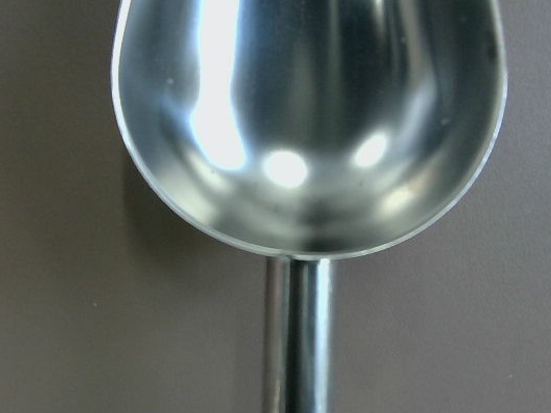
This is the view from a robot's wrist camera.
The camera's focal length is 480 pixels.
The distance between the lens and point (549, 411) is 0.176 meters.
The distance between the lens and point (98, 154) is 0.161 meters.
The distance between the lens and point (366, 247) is 0.119 meters.
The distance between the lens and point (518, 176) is 0.167 meters.
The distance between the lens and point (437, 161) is 0.128 meters.
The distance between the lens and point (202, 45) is 0.133 meters.
